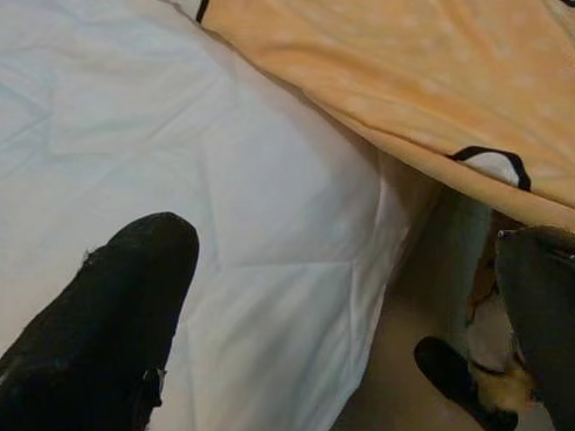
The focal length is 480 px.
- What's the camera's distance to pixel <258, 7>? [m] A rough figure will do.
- 0.33 metres.
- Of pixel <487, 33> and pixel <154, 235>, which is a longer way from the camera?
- Pixel <487, 33>.
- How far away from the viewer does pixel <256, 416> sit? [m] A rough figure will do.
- 0.28 metres.
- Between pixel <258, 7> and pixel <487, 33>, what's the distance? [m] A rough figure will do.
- 0.16 metres.
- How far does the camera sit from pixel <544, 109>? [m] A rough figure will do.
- 0.29 metres.
